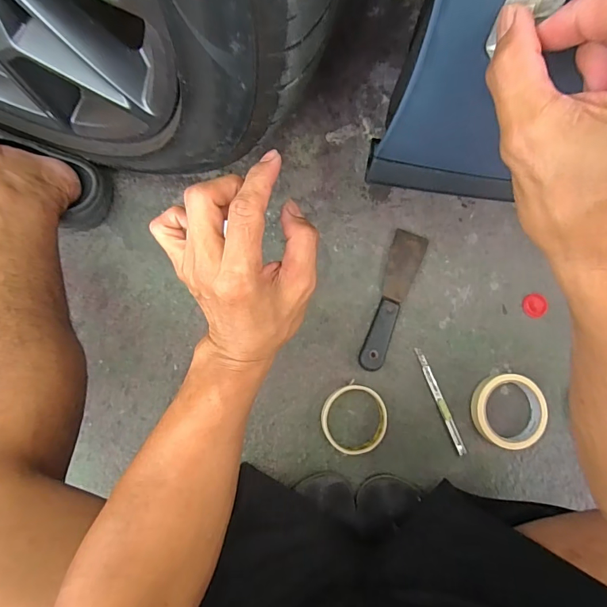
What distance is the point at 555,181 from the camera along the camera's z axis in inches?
6.99

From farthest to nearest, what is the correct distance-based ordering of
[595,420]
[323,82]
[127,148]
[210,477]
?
[323,82]
[127,148]
[210,477]
[595,420]

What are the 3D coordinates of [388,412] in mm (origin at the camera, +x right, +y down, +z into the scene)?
(112, 143, 527)

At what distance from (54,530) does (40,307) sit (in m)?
0.201

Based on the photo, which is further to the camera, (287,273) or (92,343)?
(92,343)

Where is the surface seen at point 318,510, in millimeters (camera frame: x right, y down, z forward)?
(18, 249, 481)

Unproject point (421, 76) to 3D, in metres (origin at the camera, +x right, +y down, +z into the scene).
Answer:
(0.070, -0.135, 0.239)

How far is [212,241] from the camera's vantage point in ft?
0.792

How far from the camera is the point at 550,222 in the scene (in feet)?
0.618

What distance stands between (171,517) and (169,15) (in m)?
0.294

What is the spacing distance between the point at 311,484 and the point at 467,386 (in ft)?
0.808

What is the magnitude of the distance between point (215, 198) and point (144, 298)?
0.328 m

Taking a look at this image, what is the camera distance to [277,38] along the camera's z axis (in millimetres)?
224

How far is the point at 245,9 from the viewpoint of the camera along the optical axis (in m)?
0.203

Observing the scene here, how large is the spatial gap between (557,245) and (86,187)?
1.654ft

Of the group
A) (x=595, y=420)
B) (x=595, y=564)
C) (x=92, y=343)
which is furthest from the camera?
(x=92, y=343)

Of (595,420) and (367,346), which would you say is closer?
(595,420)

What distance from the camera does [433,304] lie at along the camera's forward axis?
1.817 feet

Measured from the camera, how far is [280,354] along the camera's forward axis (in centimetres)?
52.6

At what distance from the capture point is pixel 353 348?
53.7cm

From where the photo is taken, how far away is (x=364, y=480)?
516mm

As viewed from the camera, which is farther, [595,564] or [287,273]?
[595,564]

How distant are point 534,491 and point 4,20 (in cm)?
75.2
